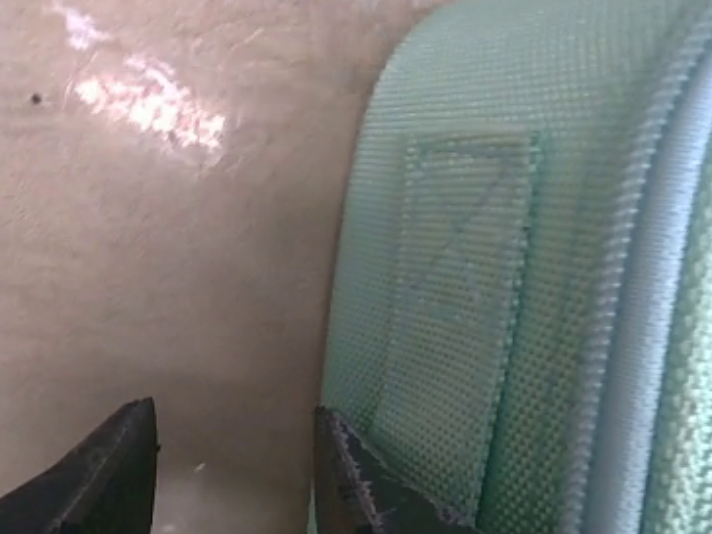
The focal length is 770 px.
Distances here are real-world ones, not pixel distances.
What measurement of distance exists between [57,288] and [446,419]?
3.05 inches

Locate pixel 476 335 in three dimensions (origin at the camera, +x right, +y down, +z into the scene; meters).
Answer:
(0.020, 0.012, 0.133)

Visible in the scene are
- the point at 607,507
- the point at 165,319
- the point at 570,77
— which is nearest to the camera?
the point at 607,507

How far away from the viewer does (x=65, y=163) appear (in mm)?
141

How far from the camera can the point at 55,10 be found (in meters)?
0.136

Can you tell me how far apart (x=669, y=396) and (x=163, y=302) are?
94 millimetres

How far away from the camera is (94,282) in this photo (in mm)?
146

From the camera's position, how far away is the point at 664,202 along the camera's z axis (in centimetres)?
11.0

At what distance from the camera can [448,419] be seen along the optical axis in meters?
0.136

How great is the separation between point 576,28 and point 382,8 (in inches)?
1.73

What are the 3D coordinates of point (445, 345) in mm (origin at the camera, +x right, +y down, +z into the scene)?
(16, 14, 140)

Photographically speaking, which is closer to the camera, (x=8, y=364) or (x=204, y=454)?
(x=8, y=364)

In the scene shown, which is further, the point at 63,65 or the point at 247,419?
the point at 247,419

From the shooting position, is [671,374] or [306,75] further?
[306,75]

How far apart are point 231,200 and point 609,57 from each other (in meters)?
0.074

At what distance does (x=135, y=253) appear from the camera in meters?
0.149

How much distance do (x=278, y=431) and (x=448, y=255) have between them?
0.058 m

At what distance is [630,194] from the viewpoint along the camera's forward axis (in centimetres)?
11.2

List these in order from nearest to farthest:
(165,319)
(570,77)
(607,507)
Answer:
(607,507)
(570,77)
(165,319)

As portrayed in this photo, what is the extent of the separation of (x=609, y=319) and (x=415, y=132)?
5.9 centimetres

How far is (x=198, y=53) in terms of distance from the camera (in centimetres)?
14.8

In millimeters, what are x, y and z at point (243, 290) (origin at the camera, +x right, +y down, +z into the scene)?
(-24, 5, 160)

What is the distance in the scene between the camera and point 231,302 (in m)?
0.159
